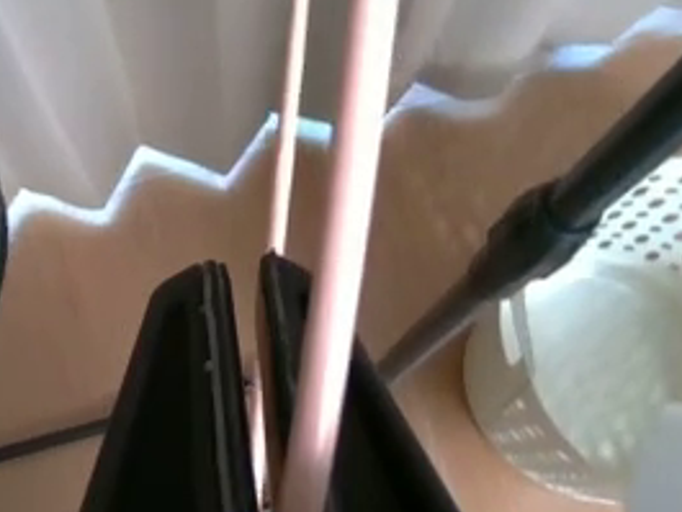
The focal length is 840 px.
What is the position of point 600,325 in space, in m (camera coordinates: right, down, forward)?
(0.351, 0.099, 1.247)

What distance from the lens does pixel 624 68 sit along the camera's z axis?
1.423 metres

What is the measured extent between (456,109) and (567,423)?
1.621 ft

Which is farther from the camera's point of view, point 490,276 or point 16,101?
point 16,101

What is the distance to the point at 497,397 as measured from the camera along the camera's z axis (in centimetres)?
102.6

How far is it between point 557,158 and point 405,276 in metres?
0.300

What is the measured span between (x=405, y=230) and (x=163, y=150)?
371 mm

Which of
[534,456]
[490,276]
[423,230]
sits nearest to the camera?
[490,276]

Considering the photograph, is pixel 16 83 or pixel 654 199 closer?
pixel 16 83

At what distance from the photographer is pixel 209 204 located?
125.2 cm

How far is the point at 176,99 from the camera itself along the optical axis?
1033 millimetres

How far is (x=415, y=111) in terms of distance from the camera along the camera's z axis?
135.2 centimetres

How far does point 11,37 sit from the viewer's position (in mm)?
754

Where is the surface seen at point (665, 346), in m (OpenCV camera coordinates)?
(0.432, 0.126, 1.242)

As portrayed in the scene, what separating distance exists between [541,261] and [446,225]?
2.924 feet

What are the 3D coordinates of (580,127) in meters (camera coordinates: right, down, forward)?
(0.350, -0.190, 1.381)

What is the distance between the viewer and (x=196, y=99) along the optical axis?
102.3 cm

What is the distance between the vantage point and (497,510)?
3.830ft

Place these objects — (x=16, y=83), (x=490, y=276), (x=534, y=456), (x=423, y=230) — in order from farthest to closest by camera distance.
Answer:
1. (x=423, y=230)
2. (x=534, y=456)
3. (x=16, y=83)
4. (x=490, y=276)

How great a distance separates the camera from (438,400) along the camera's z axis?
47.50 inches

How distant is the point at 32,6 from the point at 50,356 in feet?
1.806

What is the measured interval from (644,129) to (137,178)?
1025mm

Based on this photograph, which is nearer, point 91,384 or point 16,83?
point 16,83
